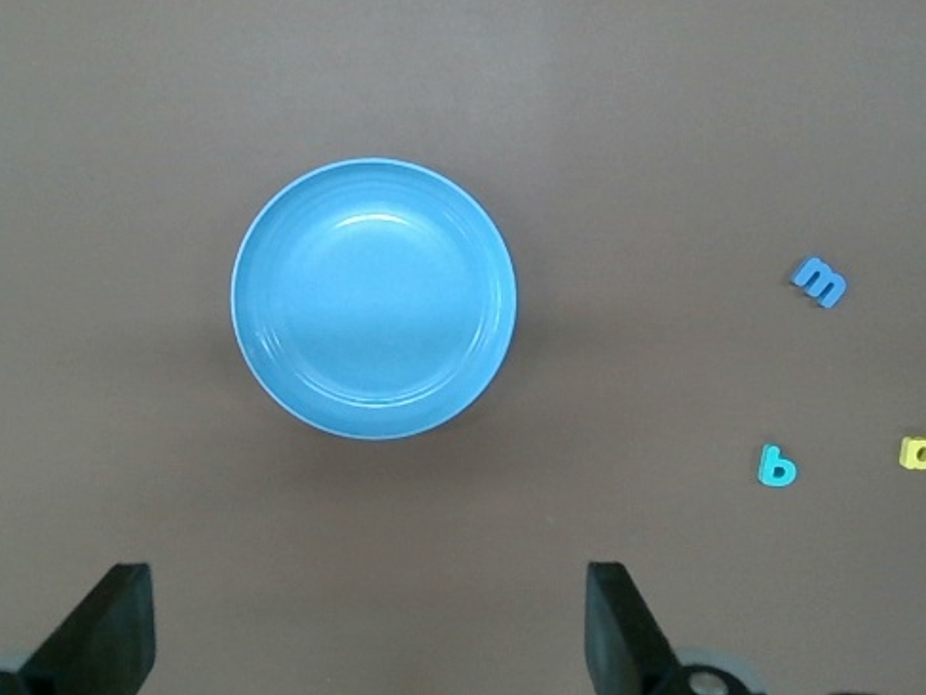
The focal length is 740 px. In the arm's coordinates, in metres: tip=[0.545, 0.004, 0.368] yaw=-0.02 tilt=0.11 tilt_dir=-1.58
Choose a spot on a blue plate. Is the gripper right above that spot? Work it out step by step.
Blue plate: at (370, 287)
Where the gripper would land: (402, 288)
Offset right in the image ≈ -0.022 m
Offset up in the image ≈ 0.002 m
Image right, in the arm's axes = (cos(yaw), sin(yaw)) = (cos(-0.02), sin(-0.02)) = (1.000, -0.020)
Image up, in the arm's axes = (-sin(yaw), cos(yaw)) = (0.020, 1.000)
Move = offset right × image right + offset up × image up = -0.022 × (1.000, -0.020) + 0.002 × (0.020, 1.000) = (-0.022, 0.002) m
New position = tip + move = (0.545, 0.004) + (-0.022, 0.002) = (0.523, 0.006) m
Length of the move = √((-0.022)² + 0.002²) = 0.022 m
Lined up (within 0.02 m)? 0.022 ≥ 0.02, so no
